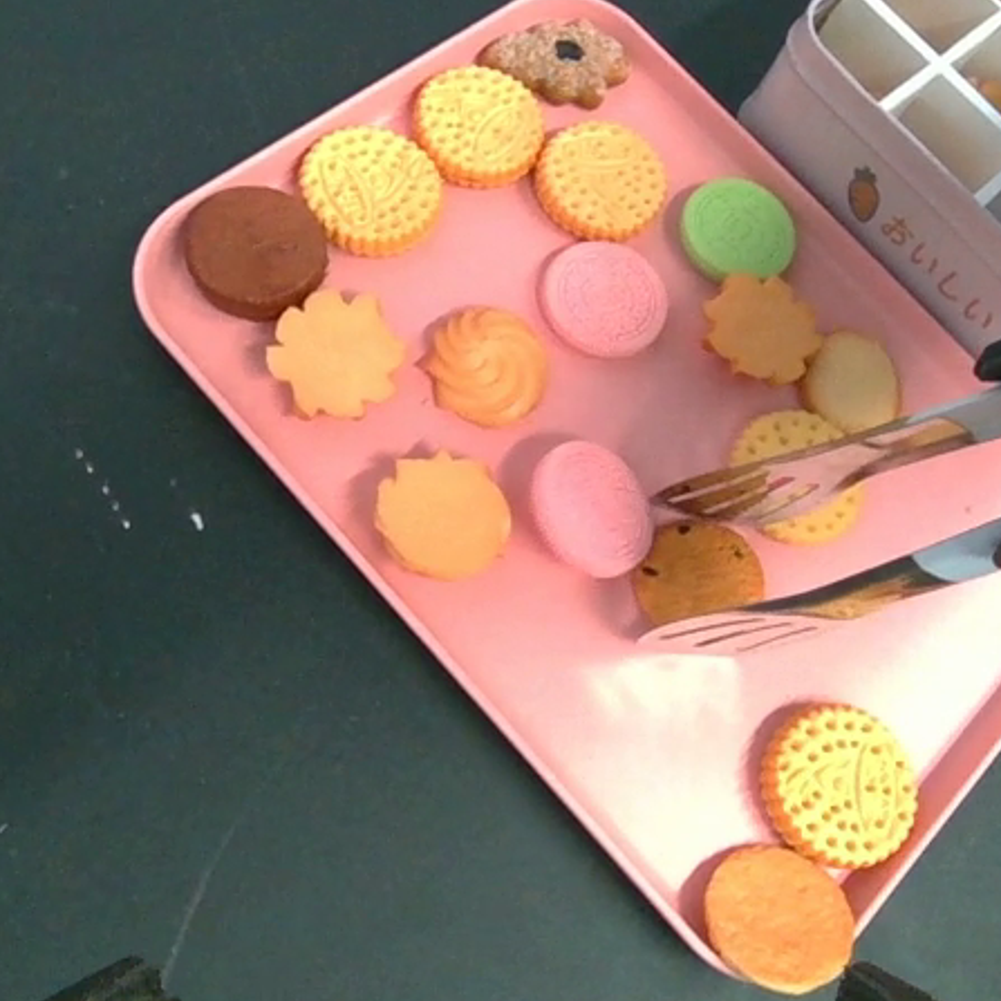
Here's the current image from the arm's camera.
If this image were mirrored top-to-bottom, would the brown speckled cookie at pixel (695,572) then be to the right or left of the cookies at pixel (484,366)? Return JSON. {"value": "right"}
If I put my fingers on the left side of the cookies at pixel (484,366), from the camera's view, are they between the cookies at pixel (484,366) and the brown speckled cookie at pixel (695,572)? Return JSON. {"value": "no"}
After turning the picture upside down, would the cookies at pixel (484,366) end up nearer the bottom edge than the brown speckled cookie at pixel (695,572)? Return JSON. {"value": "yes"}
